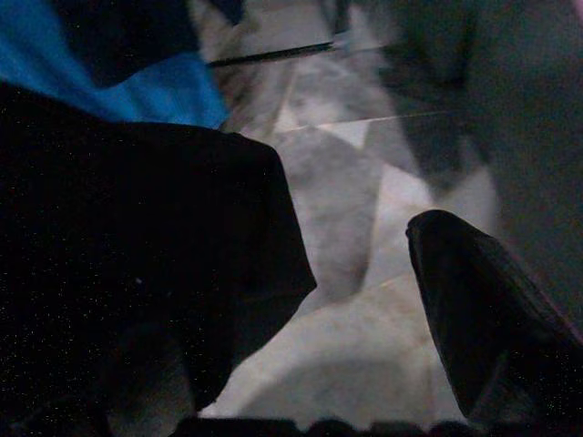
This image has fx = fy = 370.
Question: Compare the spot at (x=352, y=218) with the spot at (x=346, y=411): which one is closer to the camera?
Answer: spot at (x=346, y=411)

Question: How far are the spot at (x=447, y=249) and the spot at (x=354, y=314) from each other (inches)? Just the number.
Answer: 25.6

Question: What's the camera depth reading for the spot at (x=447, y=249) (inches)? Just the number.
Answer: 3.1

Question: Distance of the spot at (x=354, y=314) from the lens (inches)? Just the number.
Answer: 27.5

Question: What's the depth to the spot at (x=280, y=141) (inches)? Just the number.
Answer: 37.2

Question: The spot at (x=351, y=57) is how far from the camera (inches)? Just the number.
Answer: 41.4

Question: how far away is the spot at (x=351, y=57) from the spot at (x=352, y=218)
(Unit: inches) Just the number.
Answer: 20.5

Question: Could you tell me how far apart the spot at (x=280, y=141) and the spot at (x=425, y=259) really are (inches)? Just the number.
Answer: 34.6

